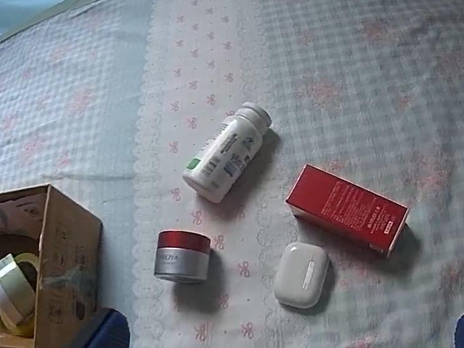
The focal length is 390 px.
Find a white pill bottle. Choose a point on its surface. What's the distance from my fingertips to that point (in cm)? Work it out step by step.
Where the fingertips would meet: pixel (292, 310), depth ≈ 12.9 cm
White pill bottle: pixel (229, 154), depth ≈ 37.0 cm
Forward = object depth − fingertip depth = 37.0 − 12.9 = 24.1 cm
Right of the fingertips ≈ -5.9 cm
Down from the fingertips ≈ -8.5 cm
Total distance = √(forward² + right² + down²) = √(24.1² + (-5.9)² + (-8.5)²) = 26.2 cm
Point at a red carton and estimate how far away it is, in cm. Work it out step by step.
Location: (347, 208)
Opposite edges: (294, 186), (400, 234)
Size in pixels = √((400 − 294)² + (234 − 186)²) = 116 px
Real size ≈ 10.1 cm
Depth = focal length × real size ÷ size in pixels = 390 × 10.1 ÷ 116 = 34.0 cm
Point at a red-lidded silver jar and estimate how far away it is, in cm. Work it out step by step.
Location: (182, 256)
Opposite edges: (179, 282), (186, 231)
Size in pixels = √((186 − 179)² + (282 − 231)²) = 51 px
Real size ≈ 4.6 cm
Depth = focal length × real size ÷ size in pixels = 390 × 4.6 ÷ 51 = 35.2 cm
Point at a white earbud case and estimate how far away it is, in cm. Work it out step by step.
Location: (302, 275)
Opposite edges: (291, 308), (310, 244)
Size in pixels = √((310 − 291)² + (308 − 244)²) = 67 px
Real size ≈ 5.9 cm
Depth = focal length × real size ÷ size in pixels = 390 × 5.9 ÷ 67 = 34.3 cm
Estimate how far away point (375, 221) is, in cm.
32.0
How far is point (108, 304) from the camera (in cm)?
37.3
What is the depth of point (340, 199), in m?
0.332
